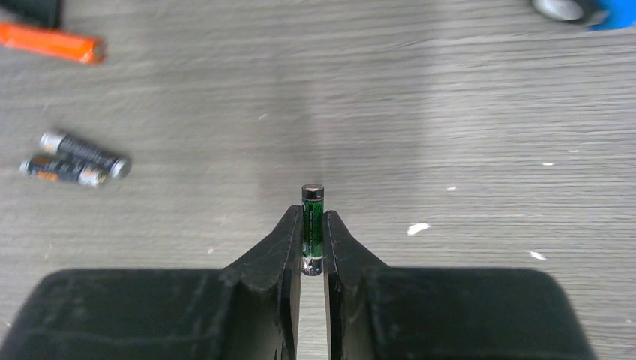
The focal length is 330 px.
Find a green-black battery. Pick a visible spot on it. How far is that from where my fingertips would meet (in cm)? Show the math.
Where the fingertips would meet: pixel (313, 217), depth ≈ 14.9 cm
Green-black battery: pixel (312, 190), depth ≈ 14.1 cm
Forward = object depth − fingertip depth = 14.1 − 14.9 = -0.8 cm
Right of the fingertips ≈ 0.0 cm
Down from the fingertips ≈ -1.3 cm
Total distance = √(forward² + right² + down²) = √((-0.8)² + 0.0² + (-1.3)²) = 1.5 cm
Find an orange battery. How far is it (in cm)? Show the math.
Location: (45, 41)
Edge pixels: (49, 56), (54, 30)
Size in pixels = √((54 − 49)² + (56 − 30)²) = 26 px
True size ≈ 1.2 cm
Distance from the camera = focal length × true size ÷ size in pixels = 330 × 1.2 ÷ 26 = 15.2 cm
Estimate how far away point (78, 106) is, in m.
0.162
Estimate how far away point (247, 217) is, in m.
0.177
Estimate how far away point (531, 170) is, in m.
0.154
